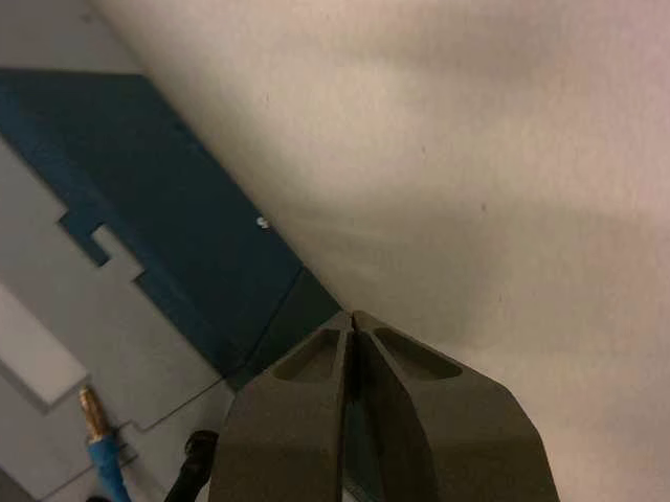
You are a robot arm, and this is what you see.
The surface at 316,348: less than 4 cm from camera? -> No
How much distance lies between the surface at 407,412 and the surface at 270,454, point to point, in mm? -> The distance is about 26 mm.
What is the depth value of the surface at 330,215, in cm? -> About 18.7 cm.
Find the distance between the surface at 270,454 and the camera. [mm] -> 69 mm from the camera.
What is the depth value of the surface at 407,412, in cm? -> I'd say 8.0 cm.
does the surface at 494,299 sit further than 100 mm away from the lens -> Yes
